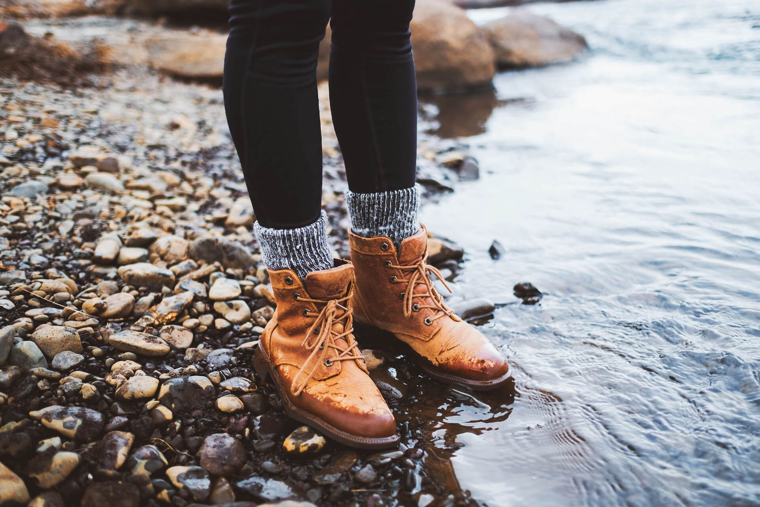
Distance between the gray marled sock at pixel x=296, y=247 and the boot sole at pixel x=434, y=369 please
approx 0.299 metres

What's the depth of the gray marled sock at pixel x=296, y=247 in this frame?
0.817 metres, roughly.

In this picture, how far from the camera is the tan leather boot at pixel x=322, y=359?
0.841 metres or so.

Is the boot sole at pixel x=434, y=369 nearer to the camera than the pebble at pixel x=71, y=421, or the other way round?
I'd say the pebble.

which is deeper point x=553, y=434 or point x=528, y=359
point x=528, y=359

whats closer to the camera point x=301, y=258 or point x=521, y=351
point x=301, y=258

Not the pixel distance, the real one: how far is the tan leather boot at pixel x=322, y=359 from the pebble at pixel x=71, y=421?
Close to 0.330 metres.

